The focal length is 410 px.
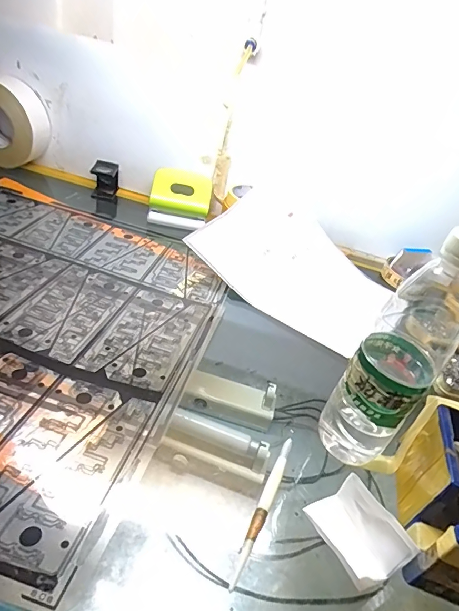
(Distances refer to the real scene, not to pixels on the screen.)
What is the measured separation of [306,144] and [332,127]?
65 millimetres

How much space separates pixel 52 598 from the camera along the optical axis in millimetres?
250

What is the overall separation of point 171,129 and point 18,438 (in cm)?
81.7

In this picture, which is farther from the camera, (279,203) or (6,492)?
(279,203)

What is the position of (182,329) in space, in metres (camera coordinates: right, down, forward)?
(-0.055, 0.029, 0.479)

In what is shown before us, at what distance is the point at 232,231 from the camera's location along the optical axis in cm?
59.9

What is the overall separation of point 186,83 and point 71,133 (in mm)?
294

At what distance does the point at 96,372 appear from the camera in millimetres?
407

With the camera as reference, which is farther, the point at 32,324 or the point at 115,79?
the point at 115,79

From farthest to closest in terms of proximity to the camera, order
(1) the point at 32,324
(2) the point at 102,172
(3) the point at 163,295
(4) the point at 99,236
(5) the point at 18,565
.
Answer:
(2) the point at 102,172, (4) the point at 99,236, (3) the point at 163,295, (1) the point at 32,324, (5) the point at 18,565

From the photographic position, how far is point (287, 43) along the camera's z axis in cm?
75.2

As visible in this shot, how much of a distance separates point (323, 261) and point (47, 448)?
476 millimetres

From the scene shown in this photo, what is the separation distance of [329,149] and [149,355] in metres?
0.519

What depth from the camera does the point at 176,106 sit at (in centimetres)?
94.1

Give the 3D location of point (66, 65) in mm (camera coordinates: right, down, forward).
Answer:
(-249, -366, 623)

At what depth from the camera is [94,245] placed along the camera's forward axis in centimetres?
58.9

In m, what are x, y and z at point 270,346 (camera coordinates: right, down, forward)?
(0.087, 0.087, 0.862)

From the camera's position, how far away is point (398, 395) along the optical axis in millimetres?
312

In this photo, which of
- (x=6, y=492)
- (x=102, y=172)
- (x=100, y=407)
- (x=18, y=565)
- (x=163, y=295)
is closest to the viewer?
(x=18, y=565)

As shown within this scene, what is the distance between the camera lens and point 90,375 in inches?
15.78

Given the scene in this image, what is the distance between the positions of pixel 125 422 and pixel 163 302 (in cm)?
18.8

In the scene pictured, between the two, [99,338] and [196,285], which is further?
[196,285]

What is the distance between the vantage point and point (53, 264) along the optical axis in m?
0.538
